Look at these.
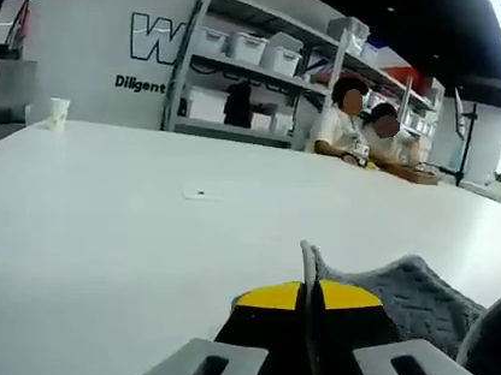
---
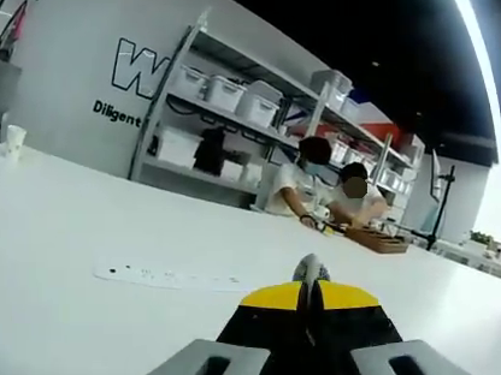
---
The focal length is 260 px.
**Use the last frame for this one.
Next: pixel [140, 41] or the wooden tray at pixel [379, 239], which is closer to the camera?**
the wooden tray at pixel [379, 239]

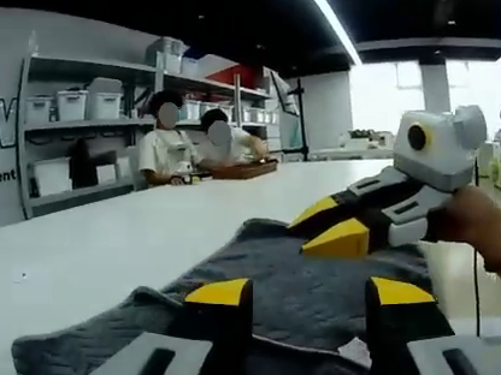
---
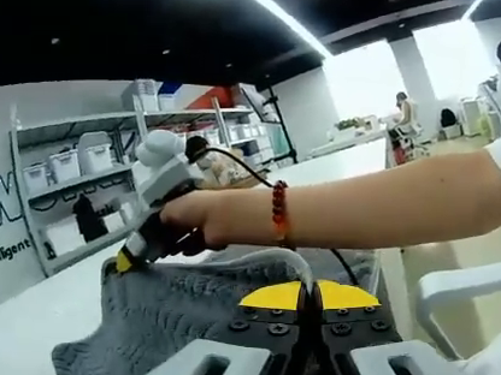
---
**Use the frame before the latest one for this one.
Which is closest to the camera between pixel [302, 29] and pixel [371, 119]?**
pixel [302, 29]

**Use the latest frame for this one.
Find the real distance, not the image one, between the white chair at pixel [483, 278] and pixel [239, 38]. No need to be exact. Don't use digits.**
four hundred eleven centimetres

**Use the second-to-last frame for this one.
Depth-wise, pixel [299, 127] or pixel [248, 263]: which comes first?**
pixel [248, 263]

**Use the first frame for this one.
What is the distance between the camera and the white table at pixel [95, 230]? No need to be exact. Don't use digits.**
twenty-three centimetres

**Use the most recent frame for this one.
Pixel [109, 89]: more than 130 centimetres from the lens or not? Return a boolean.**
true

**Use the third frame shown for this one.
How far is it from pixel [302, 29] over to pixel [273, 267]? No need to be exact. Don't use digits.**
four hundred twenty-five centimetres

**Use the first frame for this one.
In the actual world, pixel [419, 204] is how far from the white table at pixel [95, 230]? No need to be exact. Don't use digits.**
eighty centimetres

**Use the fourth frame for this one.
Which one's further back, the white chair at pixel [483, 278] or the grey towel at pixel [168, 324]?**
the white chair

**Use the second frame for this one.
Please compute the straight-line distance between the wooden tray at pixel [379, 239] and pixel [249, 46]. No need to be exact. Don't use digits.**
two hundred forty-six centimetres

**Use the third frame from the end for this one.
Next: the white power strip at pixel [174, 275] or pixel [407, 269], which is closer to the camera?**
the white power strip at pixel [174, 275]

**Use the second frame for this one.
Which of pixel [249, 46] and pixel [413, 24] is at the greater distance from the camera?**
pixel [249, 46]

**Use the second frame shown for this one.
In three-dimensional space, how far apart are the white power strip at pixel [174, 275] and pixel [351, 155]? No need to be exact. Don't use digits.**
two hundred ninety-eight centimetres

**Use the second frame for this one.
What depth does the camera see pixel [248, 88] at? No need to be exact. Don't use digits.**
two hundred twenty-one centimetres

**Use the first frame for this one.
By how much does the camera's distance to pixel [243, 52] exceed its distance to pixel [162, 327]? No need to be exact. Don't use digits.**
one hundred seventy-four centimetres

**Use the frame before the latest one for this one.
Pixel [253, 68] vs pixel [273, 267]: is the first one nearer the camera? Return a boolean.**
false

